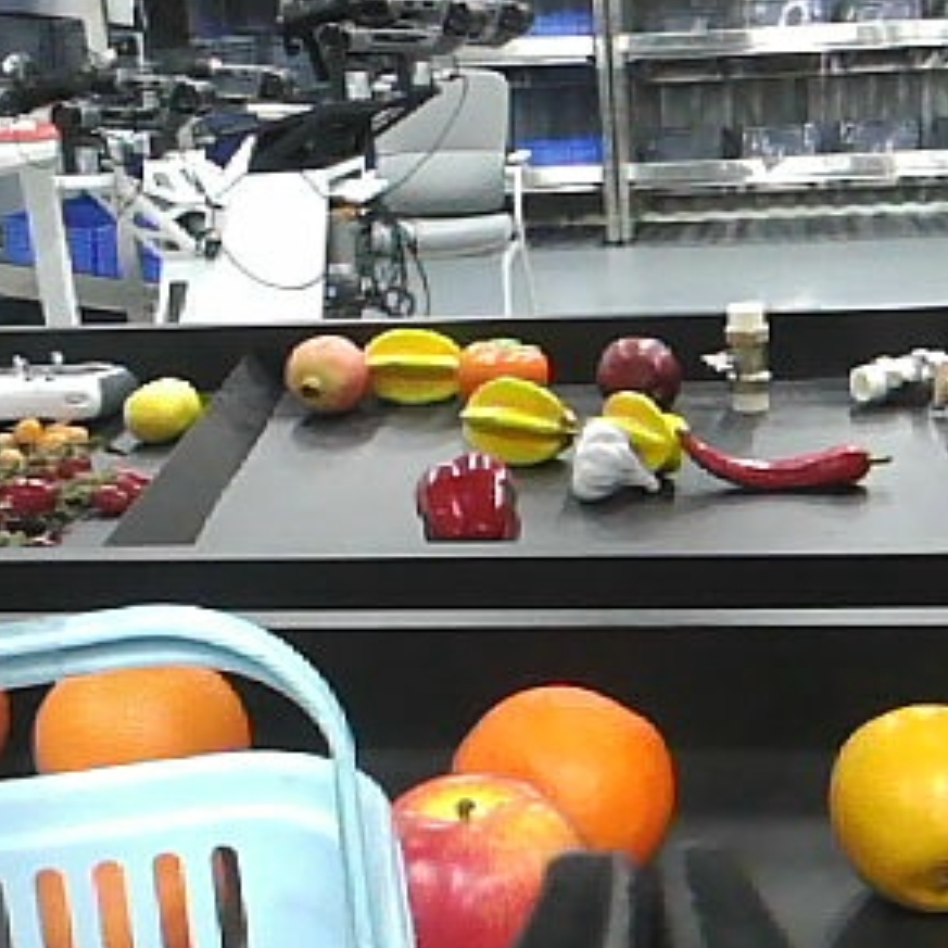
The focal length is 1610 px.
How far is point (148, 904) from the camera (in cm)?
48.3
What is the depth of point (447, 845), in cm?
57.8
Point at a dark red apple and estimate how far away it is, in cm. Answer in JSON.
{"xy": [633, 363], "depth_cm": 143.4}
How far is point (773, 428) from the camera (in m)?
1.405
